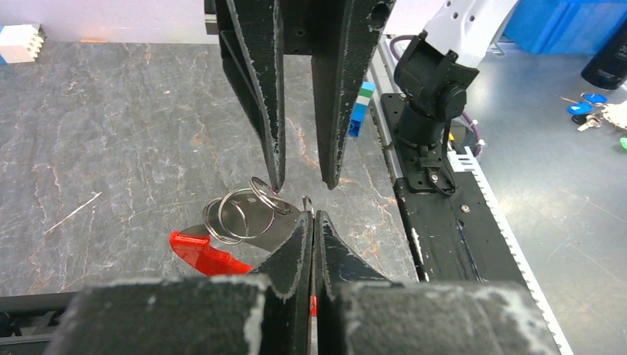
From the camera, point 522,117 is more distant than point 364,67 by sixteen inches.
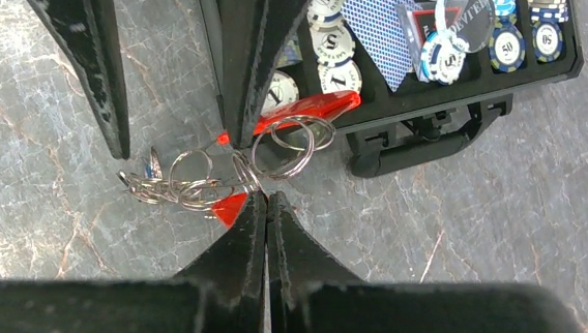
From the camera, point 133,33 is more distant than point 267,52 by nine inches.
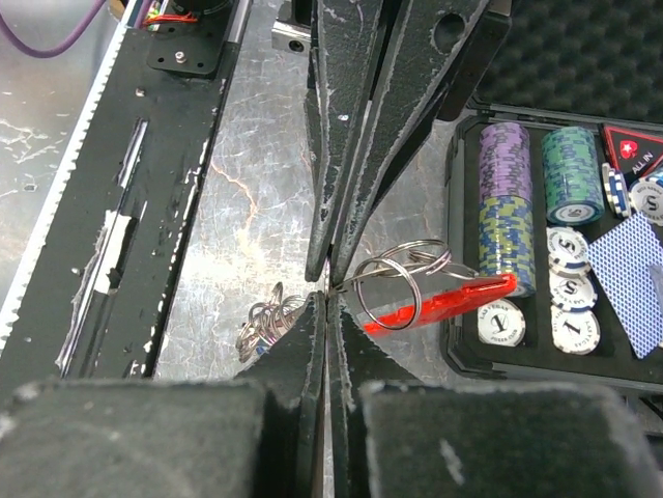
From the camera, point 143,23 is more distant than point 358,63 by fourteen inches.
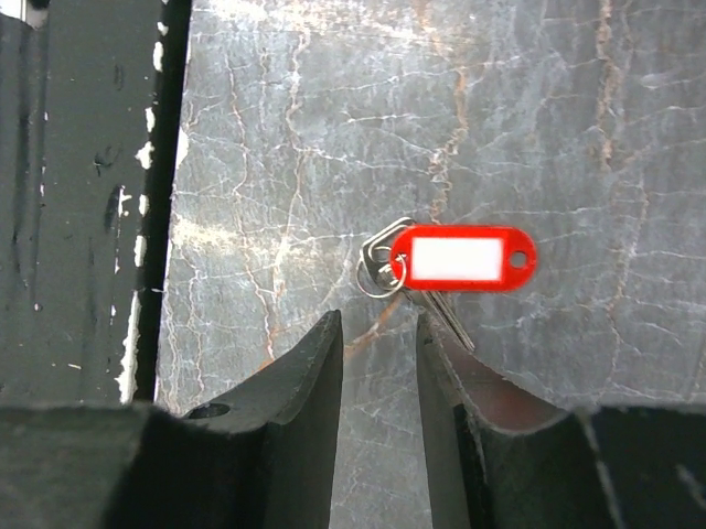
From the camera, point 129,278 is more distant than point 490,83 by one inch.
